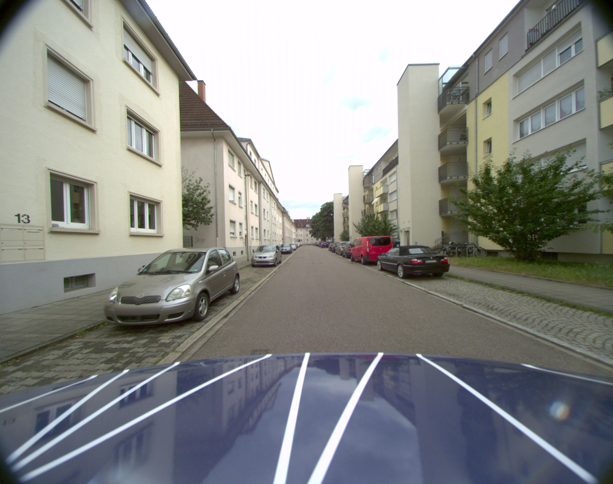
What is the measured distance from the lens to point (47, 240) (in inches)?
211

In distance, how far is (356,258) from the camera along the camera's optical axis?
16558mm

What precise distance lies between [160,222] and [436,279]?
12041 mm

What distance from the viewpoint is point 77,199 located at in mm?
6958

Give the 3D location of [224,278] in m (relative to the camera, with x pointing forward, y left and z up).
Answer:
(5.69, 2.16, -0.96)

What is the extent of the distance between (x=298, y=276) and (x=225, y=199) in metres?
10.6

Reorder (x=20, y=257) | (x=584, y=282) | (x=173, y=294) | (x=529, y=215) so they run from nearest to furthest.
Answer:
(x=173, y=294) → (x=20, y=257) → (x=584, y=282) → (x=529, y=215)

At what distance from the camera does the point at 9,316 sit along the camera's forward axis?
4.55 metres

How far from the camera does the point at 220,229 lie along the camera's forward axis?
56.9ft

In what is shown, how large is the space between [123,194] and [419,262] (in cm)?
1103

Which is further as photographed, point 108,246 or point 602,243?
point 602,243

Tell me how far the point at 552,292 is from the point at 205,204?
17.9 m

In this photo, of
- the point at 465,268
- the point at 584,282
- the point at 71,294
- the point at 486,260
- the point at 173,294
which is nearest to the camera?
the point at 173,294

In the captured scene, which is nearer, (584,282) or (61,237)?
(61,237)

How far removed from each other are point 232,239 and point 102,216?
476 inches

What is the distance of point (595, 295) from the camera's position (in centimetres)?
558

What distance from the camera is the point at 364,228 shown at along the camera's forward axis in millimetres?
34466

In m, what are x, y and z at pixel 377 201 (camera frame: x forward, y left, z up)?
(39.60, -13.00, 7.31)

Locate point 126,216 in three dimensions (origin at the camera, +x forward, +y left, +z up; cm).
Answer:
(769, 634, 89)

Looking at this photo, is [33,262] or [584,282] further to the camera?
[584,282]

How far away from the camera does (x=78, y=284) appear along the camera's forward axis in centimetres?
620

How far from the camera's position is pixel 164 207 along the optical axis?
976 cm

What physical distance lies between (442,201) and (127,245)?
2079cm
